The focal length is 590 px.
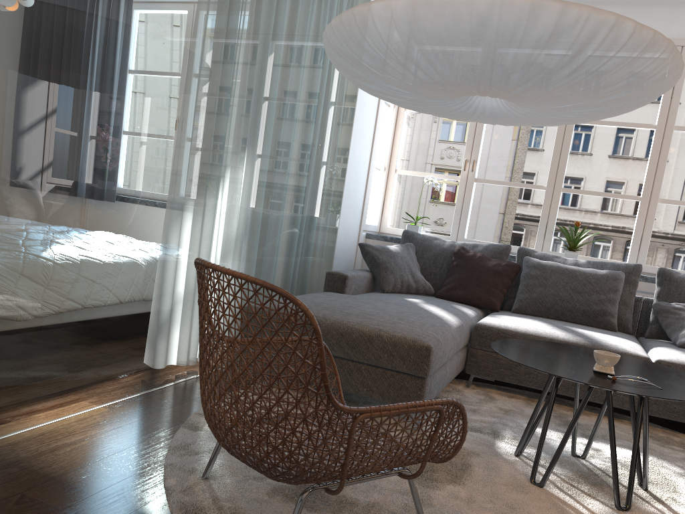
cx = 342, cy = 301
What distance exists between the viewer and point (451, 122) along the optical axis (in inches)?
2400

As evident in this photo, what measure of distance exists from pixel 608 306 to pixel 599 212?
56102mm

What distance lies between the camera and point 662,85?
7.33 feet

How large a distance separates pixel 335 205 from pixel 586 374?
8.26ft

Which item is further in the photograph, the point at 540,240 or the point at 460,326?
the point at 540,240

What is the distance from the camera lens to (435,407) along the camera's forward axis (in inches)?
60.5

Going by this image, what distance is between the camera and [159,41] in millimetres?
2308

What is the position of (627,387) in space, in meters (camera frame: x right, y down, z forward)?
(0.93, 0.28, 1.94)

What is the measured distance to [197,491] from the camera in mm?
1778

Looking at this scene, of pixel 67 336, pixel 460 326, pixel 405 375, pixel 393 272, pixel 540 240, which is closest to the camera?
pixel 67 336

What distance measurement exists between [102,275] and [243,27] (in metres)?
1.39

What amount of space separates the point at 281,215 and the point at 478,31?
1.81 m

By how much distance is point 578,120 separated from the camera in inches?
102

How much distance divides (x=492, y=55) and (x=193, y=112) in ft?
4.24

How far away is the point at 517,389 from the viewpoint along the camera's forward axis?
365 centimetres

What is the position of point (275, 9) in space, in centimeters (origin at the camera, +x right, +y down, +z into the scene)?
(-34, -149, 303)

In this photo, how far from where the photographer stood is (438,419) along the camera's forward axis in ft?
5.19

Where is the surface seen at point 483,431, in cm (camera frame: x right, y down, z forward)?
(66, 60, 275)

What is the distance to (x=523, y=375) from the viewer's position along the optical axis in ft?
11.1

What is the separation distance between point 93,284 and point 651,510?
2.21 m

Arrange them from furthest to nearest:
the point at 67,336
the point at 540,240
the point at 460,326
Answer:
the point at 540,240, the point at 460,326, the point at 67,336

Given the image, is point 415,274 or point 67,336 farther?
point 415,274

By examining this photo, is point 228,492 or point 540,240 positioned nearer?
point 228,492
